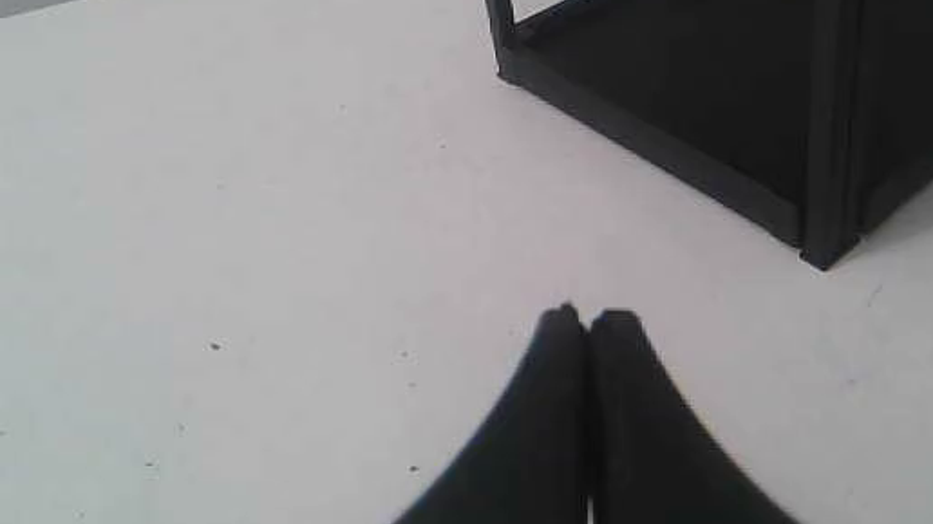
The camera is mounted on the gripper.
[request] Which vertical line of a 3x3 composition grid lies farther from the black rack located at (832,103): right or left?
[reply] Left.
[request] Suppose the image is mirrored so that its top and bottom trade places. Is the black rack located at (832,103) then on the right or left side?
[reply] Right.
